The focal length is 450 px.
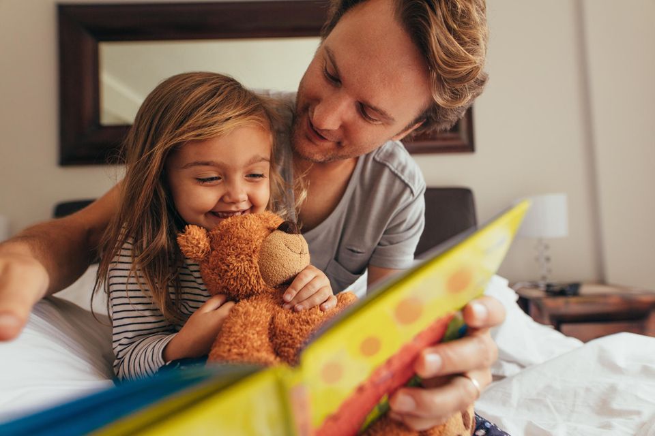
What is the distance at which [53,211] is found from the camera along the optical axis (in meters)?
2.36

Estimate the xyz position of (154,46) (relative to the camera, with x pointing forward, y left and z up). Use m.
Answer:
(2.45, 0.94, 0.93)

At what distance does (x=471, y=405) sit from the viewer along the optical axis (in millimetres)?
552

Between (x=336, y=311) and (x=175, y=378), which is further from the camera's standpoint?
(x=336, y=311)

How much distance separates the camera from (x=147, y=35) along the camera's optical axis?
8.03 feet

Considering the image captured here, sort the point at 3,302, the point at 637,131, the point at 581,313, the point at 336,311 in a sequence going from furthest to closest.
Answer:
the point at 637,131 → the point at 581,313 → the point at 336,311 → the point at 3,302

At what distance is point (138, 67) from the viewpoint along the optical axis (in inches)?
96.0

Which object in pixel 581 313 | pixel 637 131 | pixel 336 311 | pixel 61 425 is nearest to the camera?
pixel 61 425

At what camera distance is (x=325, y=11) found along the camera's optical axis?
2.49m

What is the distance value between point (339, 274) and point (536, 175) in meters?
1.92

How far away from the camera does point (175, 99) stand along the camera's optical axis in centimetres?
83

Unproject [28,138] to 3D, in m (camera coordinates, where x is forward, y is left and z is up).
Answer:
(2.44, 1.61, 0.43)

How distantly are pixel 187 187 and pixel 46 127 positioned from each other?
7.11 feet

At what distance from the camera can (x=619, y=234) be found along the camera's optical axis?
8.64 feet

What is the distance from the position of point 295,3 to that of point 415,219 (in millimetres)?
1733

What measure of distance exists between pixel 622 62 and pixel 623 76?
0.08m

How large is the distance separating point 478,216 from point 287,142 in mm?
1804

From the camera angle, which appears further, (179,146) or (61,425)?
(179,146)

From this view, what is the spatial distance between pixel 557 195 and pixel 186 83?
2.13 meters

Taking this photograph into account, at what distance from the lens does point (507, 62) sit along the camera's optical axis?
2664 millimetres

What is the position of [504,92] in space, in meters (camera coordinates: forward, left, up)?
(2.66, -1.04, 0.74)

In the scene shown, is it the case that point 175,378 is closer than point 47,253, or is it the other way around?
point 175,378

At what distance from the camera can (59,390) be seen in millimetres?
615
